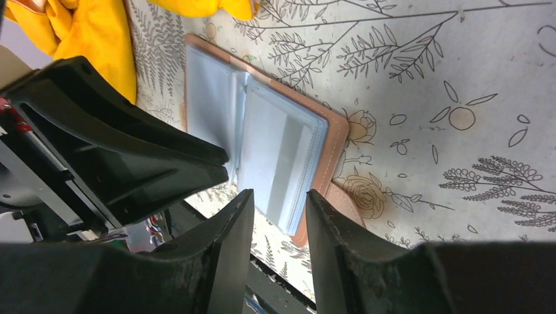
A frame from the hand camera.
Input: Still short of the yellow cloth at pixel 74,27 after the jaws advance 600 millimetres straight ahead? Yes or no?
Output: no
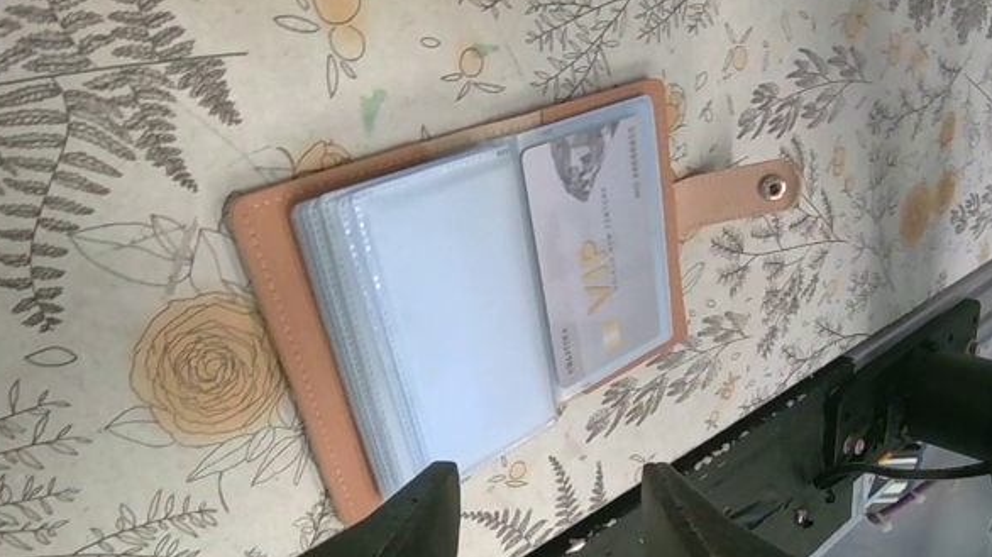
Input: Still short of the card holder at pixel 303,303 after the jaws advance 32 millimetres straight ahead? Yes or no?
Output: yes
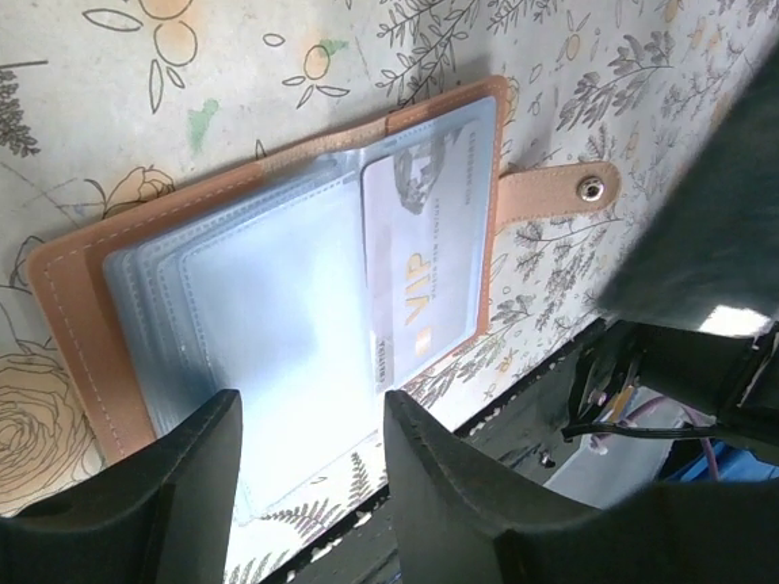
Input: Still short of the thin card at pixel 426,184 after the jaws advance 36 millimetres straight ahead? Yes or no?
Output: yes
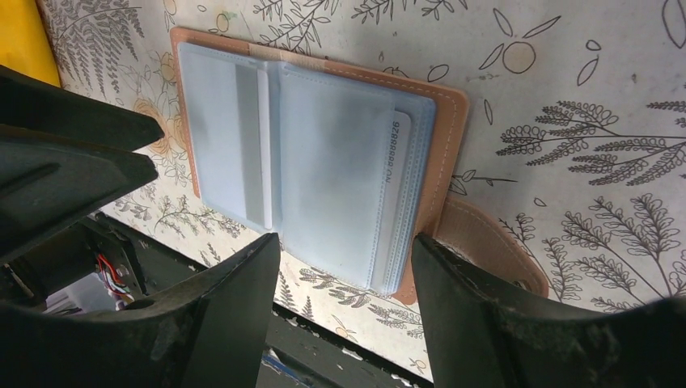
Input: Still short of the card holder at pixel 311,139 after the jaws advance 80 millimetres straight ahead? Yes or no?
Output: no
